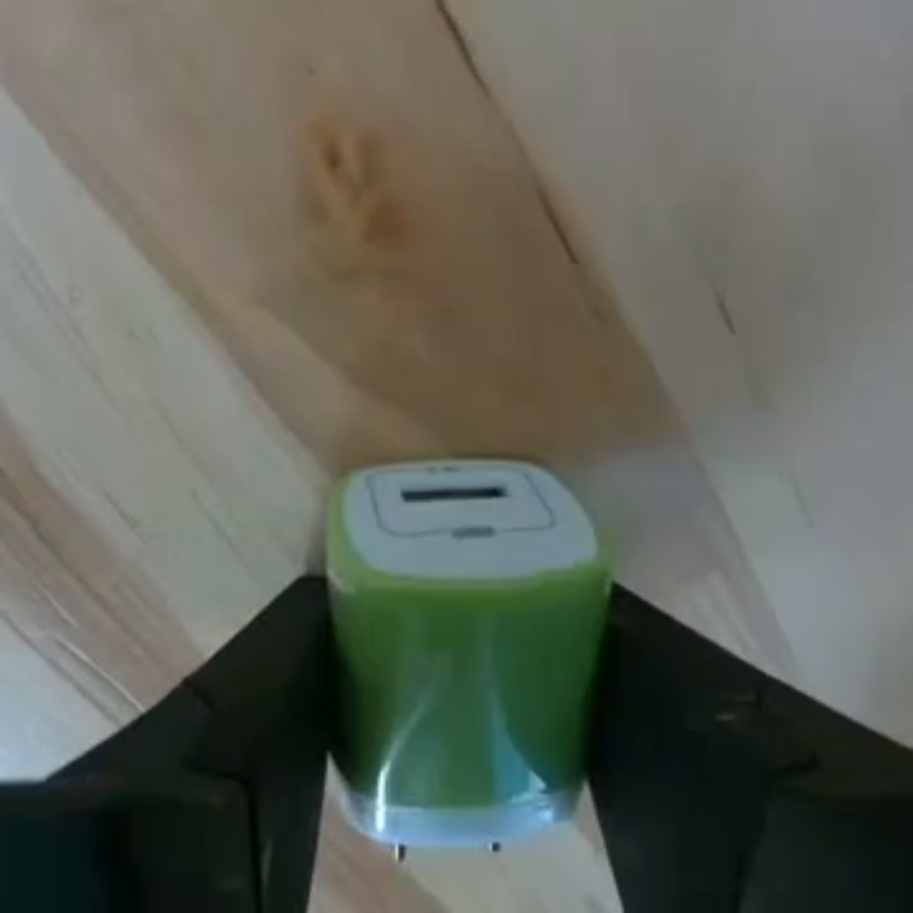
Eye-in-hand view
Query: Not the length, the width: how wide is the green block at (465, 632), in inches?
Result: 1.1 inches
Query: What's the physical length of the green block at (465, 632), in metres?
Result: 0.043 metres
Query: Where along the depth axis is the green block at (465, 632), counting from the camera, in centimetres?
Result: 8.1 centimetres
